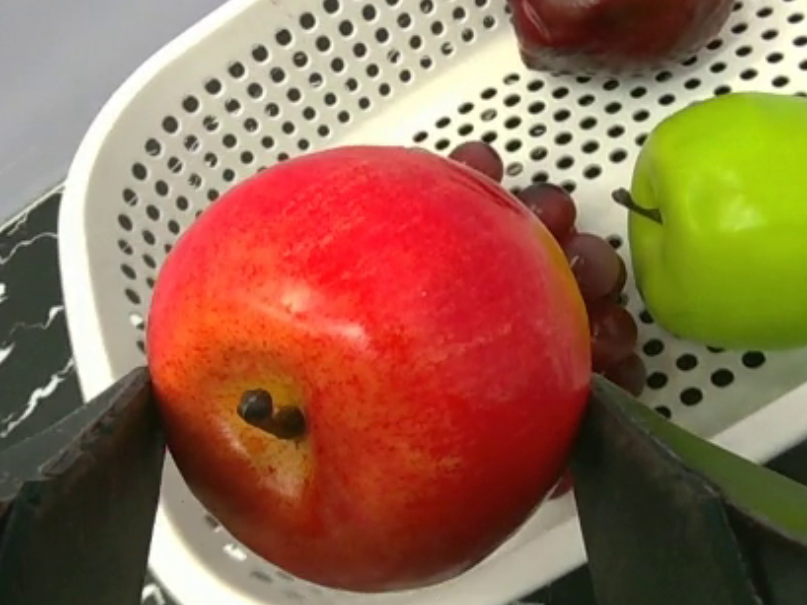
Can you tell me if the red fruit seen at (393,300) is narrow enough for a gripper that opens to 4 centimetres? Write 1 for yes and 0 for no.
0
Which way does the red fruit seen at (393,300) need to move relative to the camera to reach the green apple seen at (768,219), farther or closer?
farther
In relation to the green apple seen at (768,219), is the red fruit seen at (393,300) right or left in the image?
left
